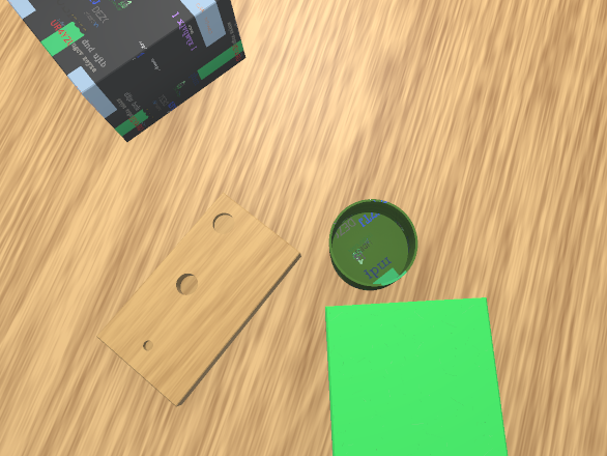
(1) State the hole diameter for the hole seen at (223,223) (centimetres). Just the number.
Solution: 1.2
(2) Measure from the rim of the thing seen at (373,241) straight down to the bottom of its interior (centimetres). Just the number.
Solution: 2.0
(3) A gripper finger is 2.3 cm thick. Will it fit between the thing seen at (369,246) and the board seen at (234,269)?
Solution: No.
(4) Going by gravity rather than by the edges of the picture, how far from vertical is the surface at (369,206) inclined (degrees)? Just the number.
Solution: 2
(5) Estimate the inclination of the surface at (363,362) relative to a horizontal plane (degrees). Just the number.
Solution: 0
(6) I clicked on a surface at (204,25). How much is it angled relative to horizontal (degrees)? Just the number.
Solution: 90
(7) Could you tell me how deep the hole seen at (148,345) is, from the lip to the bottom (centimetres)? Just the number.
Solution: 0.4
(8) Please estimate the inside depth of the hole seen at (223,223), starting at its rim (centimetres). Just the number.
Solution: 0.4
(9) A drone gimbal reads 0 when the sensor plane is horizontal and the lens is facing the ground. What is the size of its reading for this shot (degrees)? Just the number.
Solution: 13
